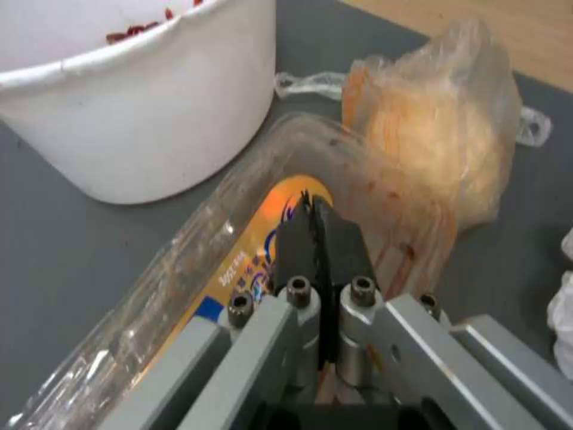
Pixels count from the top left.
Pixel (557,334) has a depth from the camera of 12.5 cm.
Pixel (204,135) has a depth from the camera of 19.4 cm.
Pixel (400,224) has a depth from the camera of 16.1 cm.
